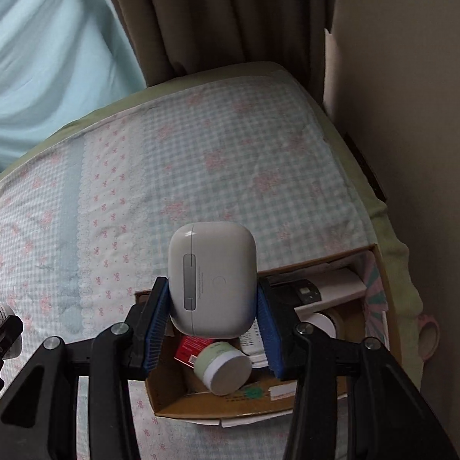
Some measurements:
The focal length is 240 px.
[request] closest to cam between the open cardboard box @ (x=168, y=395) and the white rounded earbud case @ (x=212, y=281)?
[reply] the white rounded earbud case
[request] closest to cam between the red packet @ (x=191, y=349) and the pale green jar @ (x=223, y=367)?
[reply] the pale green jar
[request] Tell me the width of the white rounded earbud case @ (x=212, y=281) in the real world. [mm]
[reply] 41 mm
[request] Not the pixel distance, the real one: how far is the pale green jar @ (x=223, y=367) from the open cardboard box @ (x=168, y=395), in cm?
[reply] 9.6 cm
